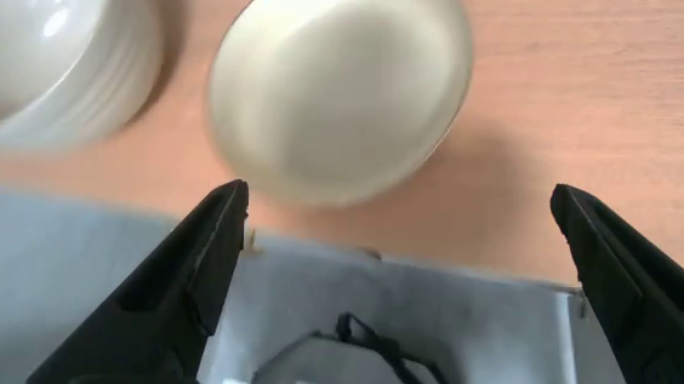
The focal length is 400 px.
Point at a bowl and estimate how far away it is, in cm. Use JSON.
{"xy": [341, 72], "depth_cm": 25.3}
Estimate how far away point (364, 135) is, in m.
0.234
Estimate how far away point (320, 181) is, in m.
0.229
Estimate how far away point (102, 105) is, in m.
0.221
